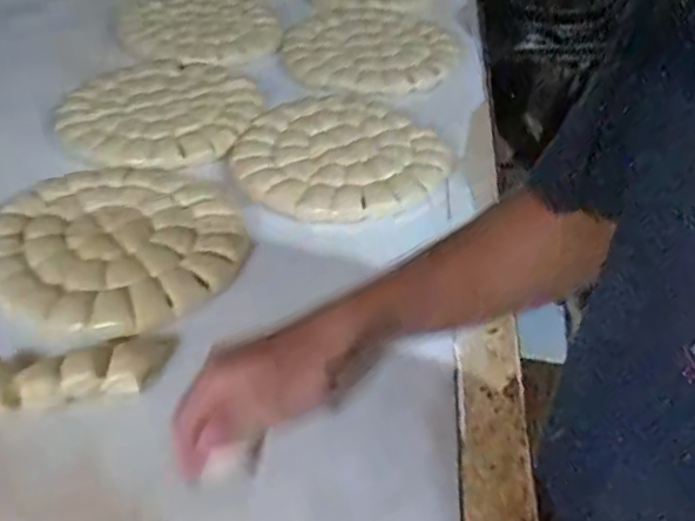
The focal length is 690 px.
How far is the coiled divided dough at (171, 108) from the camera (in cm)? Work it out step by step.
Opposite edges: (55, 108), (257, 116)
Real size ≈ 30.1 cm
Apparent size = √((257 - 55)² + (116 - 108)²) = 202 px
Depth = focal length × real size / apparent size = 690 × 30.1 / 202 = 102.8 cm
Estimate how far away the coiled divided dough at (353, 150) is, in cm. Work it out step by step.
Opposite edges: (228, 157), (452, 157)
Real size ≈ 30.6 cm
Apparent size = 452 - 228 = 224 px
Depth = focal length × real size / apparent size = 690 × 30.6 / 224 = 94.3 cm
